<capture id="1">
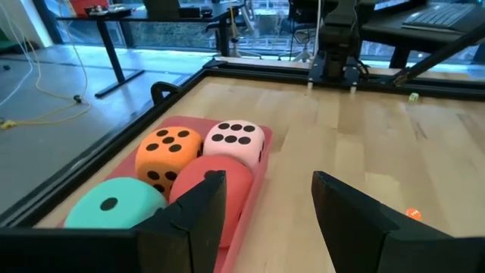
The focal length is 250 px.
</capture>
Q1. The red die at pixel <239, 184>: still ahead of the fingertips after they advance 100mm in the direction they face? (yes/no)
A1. yes

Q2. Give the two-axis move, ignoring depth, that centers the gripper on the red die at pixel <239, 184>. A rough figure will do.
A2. That's 16mm left and 78mm down.

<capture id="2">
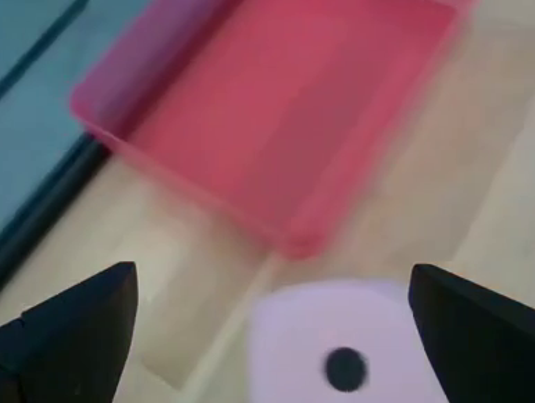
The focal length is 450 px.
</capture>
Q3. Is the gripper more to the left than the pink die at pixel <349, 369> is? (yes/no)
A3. yes

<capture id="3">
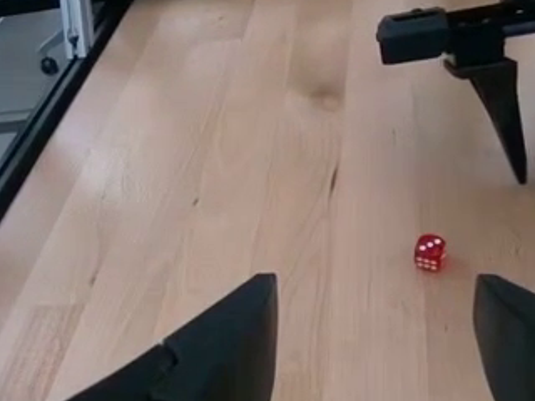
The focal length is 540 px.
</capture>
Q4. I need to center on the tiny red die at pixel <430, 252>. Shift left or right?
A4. For the tiny red die at pixel <430, 252>, it's right.

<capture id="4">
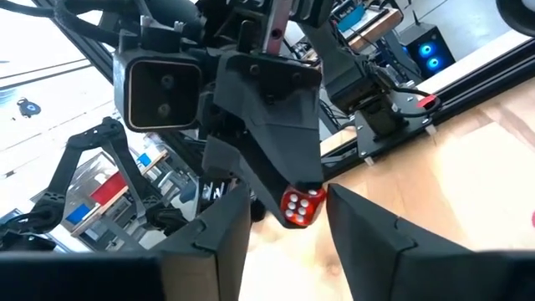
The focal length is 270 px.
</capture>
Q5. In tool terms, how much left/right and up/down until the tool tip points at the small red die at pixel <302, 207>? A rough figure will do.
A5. 5mm right and 6mm down.

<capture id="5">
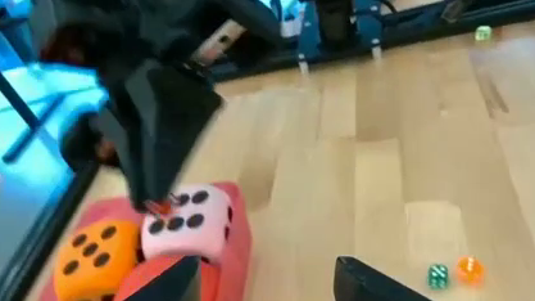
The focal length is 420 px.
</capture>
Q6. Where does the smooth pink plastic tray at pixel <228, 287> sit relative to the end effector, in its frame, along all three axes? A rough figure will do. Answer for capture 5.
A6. 8mm left, 131mm down and 208mm forward from the fingertips.

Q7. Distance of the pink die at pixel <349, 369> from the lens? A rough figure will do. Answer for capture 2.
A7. Around 170mm.

